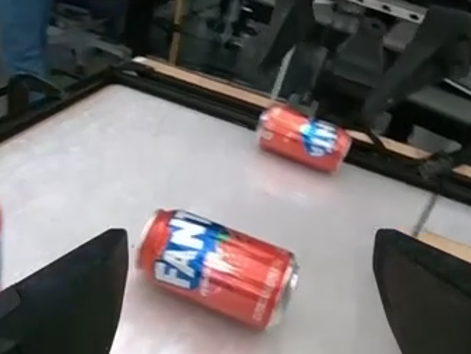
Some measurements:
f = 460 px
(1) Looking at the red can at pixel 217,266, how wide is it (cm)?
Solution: around 6.3 centimeters
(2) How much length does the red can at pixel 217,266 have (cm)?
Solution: around 12.6 centimeters
